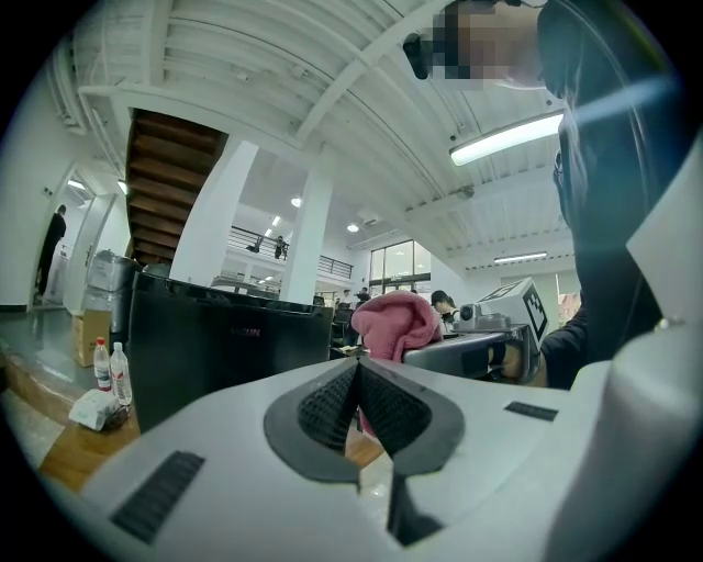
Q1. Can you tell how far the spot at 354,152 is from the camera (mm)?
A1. 1616 millimeters

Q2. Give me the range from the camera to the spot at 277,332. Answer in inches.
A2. 12.6 inches

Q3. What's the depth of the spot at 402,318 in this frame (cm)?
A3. 13.3 centimeters

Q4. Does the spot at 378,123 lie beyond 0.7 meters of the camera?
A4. yes

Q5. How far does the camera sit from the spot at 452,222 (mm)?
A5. 2643 millimeters

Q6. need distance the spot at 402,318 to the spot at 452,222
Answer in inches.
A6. 124.6 inches

